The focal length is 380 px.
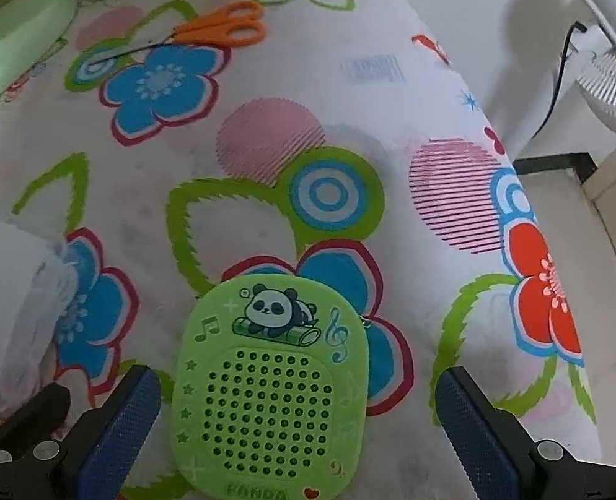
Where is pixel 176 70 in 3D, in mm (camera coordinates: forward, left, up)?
(207, 80, 112)

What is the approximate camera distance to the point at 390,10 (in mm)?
229

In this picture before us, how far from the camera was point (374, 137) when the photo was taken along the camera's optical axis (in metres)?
0.185

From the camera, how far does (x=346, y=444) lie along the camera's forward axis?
12.6 cm

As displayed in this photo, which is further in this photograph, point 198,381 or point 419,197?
point 419,197

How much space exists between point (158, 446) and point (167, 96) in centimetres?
18.3

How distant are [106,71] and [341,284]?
21.0 centimetres

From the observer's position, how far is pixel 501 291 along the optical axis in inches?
6.07

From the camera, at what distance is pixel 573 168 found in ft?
3.422

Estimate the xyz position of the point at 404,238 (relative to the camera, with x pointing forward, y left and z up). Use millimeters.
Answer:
(164, -42, 5)

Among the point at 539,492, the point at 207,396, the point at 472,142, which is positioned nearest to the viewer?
the point at 539,492

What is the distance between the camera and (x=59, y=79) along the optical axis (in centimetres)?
21.4

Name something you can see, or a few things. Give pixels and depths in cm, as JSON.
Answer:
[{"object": "flat green perforated panda-print case", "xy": [272, 394], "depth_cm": 13.3}]

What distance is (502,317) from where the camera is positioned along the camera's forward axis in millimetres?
150

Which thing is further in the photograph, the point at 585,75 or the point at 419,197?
the point at 585,75

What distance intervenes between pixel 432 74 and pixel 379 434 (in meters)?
0.196

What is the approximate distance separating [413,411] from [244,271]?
0.296ft

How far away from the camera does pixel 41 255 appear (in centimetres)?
13.2
